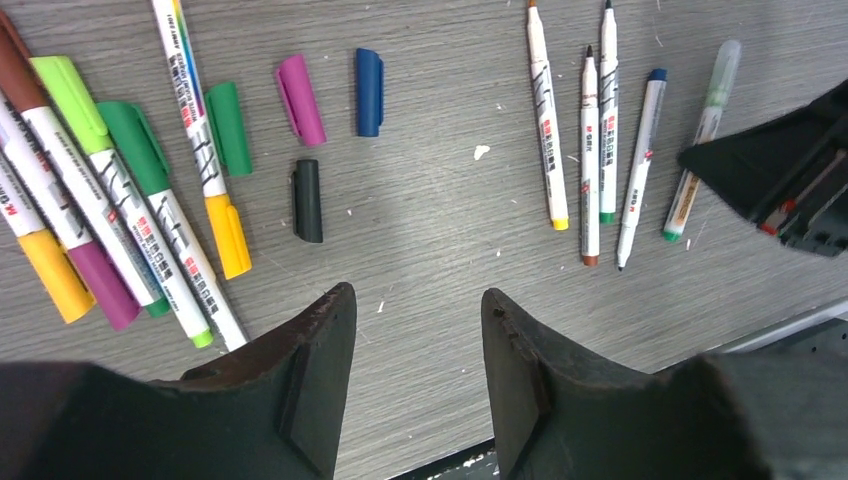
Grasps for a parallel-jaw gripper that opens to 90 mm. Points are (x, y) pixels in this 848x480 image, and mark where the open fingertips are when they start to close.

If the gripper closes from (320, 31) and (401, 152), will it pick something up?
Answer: No

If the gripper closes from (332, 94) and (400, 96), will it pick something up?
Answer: Yes

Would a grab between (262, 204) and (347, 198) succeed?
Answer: Yes

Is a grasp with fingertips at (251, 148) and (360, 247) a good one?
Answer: No

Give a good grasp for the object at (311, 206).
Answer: [[269, 201], [340, 199]]

